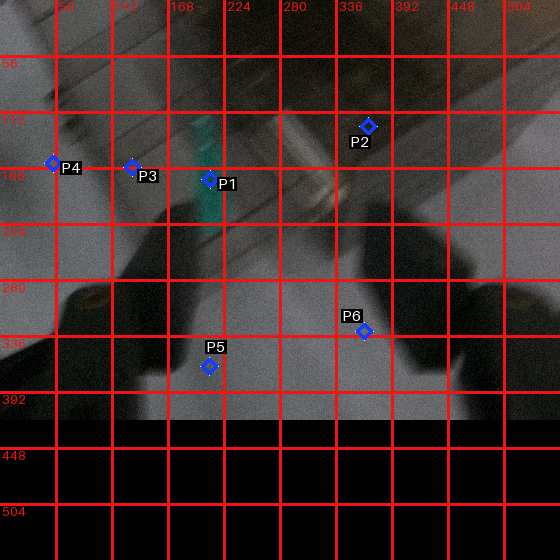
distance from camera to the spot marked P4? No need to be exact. It's 27 centimetres away.
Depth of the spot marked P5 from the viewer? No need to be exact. It's roughly 20 centimetres from the lens.
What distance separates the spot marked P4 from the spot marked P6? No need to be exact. It's about 24 centimetres.
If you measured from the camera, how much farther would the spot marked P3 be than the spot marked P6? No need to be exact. It's 6 centimetres deeper.
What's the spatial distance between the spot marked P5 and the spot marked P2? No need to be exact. About 15 centimetres apart.
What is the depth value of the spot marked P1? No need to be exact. Maybe 17 centimetres.
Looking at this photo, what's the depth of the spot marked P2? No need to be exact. Looks like 13 centimetres.
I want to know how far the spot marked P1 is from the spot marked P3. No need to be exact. That's roughly 12 centimetres.
